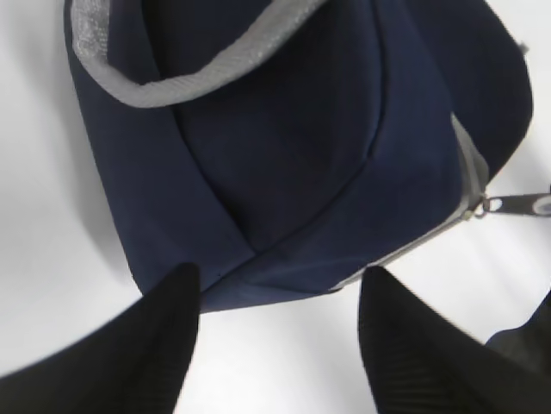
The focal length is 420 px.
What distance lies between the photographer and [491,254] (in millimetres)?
429

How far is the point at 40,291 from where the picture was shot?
285mm

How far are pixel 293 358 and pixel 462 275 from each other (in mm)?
190

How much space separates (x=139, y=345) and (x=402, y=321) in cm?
5.3

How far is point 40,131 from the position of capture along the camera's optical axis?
0.300 m

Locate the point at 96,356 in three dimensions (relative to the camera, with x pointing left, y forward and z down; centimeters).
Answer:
(2.9, 7.0, 2.7)

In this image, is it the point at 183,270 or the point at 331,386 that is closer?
the point at 183,270

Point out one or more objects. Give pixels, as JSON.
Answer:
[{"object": "bag", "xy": [284, 129]}]

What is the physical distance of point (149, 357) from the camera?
0.076m

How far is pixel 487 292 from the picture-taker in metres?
0.418

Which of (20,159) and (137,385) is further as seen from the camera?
(20,159)

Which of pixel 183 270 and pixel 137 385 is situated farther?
pixel 183 270

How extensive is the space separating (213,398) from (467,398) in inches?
11.47

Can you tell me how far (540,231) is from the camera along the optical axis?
1.509 ft

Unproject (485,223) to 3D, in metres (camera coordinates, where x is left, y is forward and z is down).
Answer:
(-0.213, 0.434, 0.031)

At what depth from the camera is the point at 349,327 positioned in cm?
36.2

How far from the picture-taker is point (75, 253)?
0.295m

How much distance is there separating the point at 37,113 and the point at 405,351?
0.302 metres
